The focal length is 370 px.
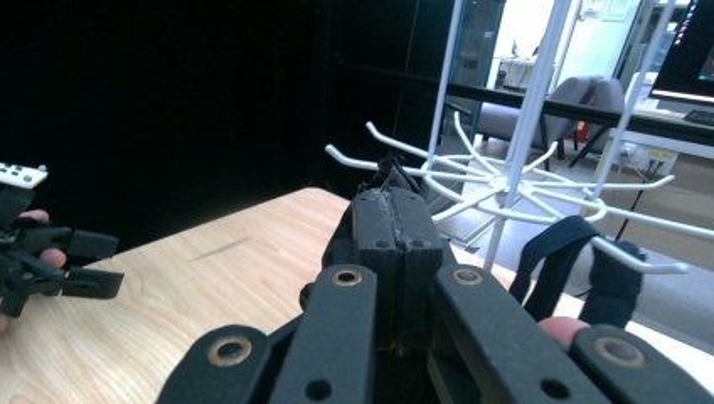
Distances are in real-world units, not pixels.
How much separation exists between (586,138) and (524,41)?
143.4cm

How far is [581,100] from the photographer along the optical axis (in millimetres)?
2920

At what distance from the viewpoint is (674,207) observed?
3.853ft

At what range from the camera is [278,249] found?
19.26 inches

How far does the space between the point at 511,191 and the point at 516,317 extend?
15.3cm

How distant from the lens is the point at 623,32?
11.998ft

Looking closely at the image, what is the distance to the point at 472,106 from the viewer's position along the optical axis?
1.663 meters

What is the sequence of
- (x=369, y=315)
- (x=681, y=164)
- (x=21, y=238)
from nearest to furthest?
(x=369, y=315) → (x=21, y=238) → (x=681, y=164)

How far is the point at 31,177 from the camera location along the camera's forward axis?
0.298 metres

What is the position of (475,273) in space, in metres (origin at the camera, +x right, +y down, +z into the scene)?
(0.024, 0.014, 0.074)

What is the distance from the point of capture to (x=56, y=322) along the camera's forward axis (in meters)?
0.345

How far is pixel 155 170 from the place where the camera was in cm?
108.7

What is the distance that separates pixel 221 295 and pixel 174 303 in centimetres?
4.7

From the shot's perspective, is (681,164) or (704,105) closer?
(681,164)

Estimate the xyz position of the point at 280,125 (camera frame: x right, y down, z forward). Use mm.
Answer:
(-290, -292, 1401)

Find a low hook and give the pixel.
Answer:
(640, 266)

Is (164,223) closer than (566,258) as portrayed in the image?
No

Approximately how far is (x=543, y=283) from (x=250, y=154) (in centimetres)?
129.4
